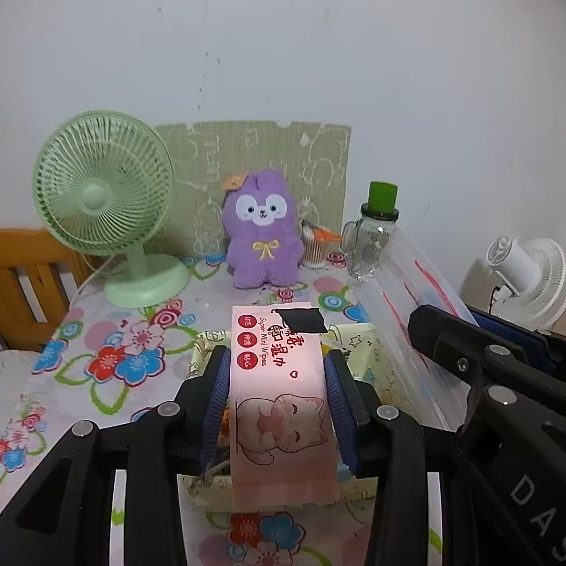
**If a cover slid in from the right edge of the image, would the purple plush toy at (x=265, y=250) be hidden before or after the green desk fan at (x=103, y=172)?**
before

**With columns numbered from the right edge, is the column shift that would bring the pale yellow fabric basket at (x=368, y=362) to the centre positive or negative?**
positive

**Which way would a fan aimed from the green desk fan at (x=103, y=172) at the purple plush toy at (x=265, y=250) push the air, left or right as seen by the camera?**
right

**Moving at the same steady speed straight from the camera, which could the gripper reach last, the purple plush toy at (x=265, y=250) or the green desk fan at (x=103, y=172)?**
the purple plush toy

